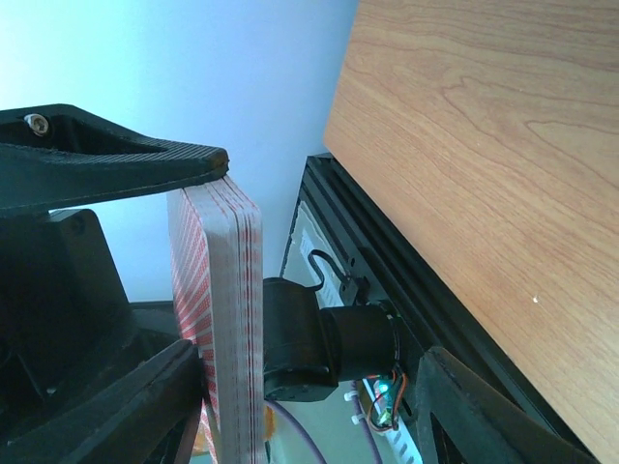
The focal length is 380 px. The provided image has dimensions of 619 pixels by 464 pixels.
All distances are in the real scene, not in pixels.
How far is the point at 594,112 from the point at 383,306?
0.212 meters

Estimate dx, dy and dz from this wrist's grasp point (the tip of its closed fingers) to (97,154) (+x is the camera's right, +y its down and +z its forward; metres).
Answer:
(-0.069, -0.058, 0.025)

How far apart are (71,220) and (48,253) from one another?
0.046 ft

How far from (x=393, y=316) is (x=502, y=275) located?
11.6 centimetres

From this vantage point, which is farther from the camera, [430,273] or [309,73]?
[309,73]

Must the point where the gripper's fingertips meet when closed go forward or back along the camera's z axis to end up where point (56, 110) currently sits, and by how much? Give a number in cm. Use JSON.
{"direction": "forward", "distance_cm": 2.5}

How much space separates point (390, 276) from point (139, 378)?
0.304m

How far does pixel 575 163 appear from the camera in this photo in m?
0.193

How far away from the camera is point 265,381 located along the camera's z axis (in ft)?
0.856

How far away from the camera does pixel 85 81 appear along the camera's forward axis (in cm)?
42.5

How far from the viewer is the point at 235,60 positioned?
45.8 centimetres

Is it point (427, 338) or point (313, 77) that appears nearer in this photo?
point (427, 338)

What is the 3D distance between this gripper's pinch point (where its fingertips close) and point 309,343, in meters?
0.185

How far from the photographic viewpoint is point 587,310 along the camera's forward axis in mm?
187

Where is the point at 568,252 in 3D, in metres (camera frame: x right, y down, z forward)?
(0.135, 0.011, 0.196)

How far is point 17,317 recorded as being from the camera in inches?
4.85

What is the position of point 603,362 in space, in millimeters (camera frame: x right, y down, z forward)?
(140, 63, 180)

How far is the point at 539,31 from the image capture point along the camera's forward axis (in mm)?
214

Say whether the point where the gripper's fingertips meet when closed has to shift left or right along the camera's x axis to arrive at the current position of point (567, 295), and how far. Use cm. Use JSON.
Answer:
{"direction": "right", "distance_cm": 13.3}

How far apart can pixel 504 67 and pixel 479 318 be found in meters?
0.161

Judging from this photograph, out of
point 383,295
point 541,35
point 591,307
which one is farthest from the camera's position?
point 383,295

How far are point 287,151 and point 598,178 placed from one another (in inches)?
16.26

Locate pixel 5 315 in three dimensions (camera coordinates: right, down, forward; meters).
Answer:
(-0.097, 0.027, 0.119)

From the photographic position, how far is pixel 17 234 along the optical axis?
127 mm

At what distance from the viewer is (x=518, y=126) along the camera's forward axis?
0.225 m

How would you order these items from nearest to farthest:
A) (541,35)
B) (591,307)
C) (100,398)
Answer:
(100,398), (591,307), (541,35)

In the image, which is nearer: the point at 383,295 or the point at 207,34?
the point at 383,295
